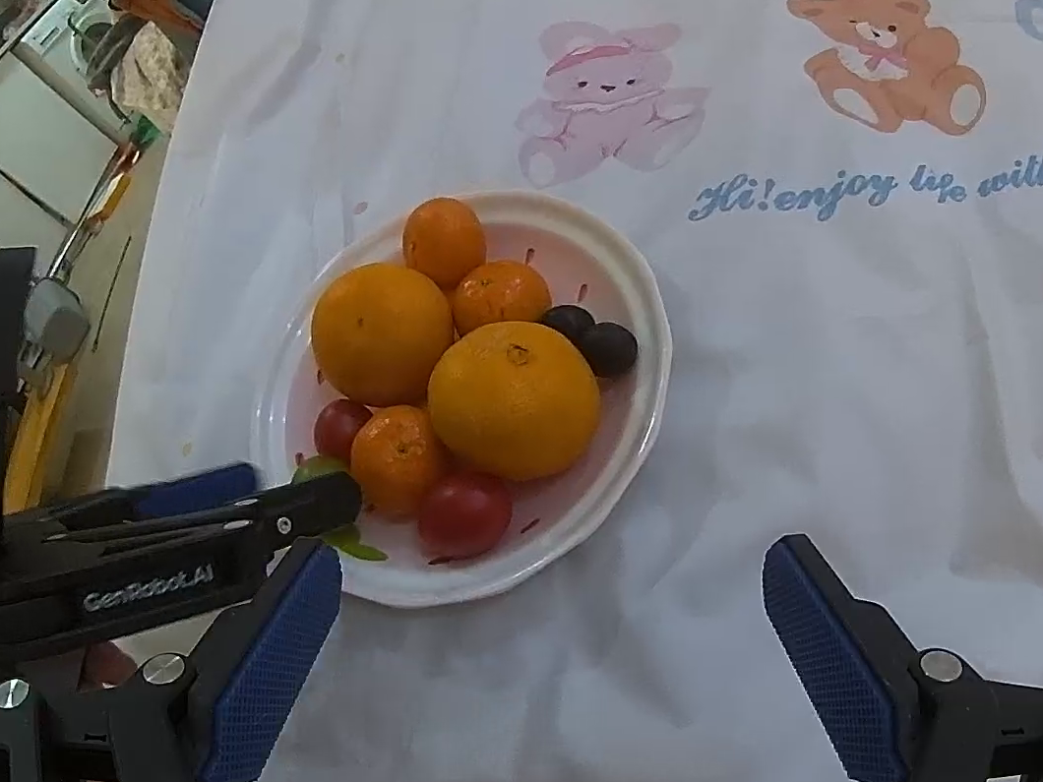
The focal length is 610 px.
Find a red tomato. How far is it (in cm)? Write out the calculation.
Position in the image: (463, 514)
Edges: (419, 515), (511, 515)
Apparent size = 511 - 419 = 92 px
Real size: about 3.5 cm
Distance = focal length * real size / apparent size = 610 * 3.5 / 92 = 23.2 cm
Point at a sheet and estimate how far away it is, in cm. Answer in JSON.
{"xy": [982, 177], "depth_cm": 21.4}
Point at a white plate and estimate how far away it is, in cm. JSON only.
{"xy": [588, 266], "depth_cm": 26.6}
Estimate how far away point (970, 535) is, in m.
0.164
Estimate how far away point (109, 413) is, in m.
1.224
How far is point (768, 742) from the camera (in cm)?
15.7
